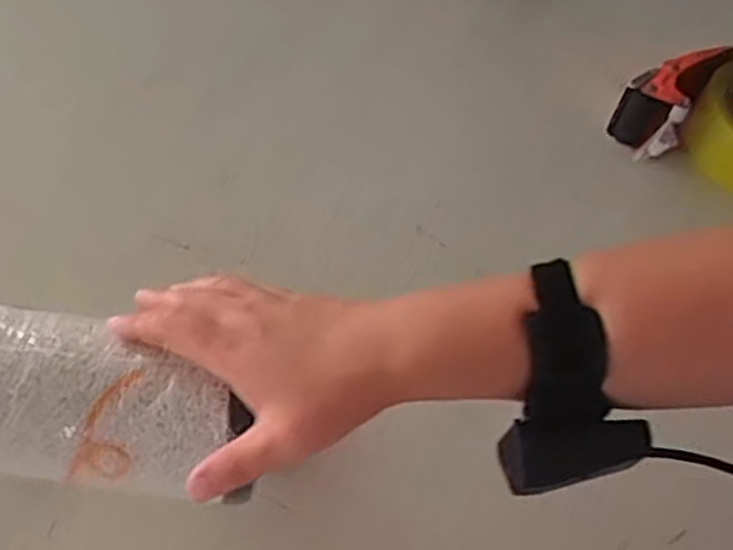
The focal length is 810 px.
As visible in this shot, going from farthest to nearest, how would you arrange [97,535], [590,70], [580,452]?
1. [590,70]
2. [97,535]
3. [580,452]

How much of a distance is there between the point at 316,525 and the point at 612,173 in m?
0.38

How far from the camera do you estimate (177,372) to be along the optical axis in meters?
0.44

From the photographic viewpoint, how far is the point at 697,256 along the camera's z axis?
0.39 metres

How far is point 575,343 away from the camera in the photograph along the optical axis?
397mm

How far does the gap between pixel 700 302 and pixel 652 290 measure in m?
0.02

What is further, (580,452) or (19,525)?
(19,525)

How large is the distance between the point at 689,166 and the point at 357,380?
1.288 feet

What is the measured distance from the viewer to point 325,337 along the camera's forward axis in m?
0.41

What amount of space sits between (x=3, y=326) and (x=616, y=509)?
38.7 centimetres

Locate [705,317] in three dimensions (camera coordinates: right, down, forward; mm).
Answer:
(158, 20, 390)

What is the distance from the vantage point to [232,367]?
16.25 inches

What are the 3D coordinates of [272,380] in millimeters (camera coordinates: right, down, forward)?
(-47, 53, 406)

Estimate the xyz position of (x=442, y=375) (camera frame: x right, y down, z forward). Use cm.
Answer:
(3.7, 4.9, 40.5)

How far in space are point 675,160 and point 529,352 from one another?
0.34m

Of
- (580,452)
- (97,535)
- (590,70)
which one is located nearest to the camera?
(580,452)

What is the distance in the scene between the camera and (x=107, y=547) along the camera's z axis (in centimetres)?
47.6

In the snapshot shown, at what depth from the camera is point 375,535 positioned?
505mm

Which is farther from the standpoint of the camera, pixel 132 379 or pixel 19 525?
pixel 19 525

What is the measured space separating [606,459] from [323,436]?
0.456 feet

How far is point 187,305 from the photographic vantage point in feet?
1.48

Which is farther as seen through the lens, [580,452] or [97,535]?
[97,535]

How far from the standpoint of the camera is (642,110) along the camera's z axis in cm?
64.3
